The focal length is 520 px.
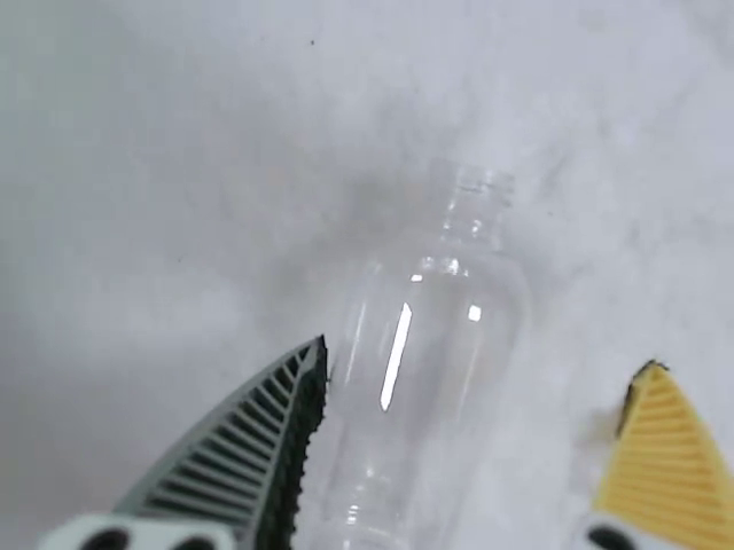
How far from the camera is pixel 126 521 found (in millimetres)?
72

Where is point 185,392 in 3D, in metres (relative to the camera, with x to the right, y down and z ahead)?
(-0.053, 0.033, 0.150)

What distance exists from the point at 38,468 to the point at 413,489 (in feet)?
0.372

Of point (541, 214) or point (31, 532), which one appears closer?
point (541, 214)

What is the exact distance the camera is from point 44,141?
0.452ft

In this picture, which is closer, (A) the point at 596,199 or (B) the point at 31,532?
(A) the point at 596,199

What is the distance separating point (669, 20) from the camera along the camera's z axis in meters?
0.124

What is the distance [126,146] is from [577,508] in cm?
16.2

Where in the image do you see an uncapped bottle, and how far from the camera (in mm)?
(430, 378), 146 mm

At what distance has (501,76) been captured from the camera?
129 millimetres

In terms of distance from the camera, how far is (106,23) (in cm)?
13.1

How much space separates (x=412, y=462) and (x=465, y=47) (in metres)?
0.113

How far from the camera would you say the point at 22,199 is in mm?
141

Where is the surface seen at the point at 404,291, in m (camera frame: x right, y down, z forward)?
(0.010, 0.004, 0.141)

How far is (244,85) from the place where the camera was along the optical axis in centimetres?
13.2

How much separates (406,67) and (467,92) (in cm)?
1.6

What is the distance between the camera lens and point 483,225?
0.447ft
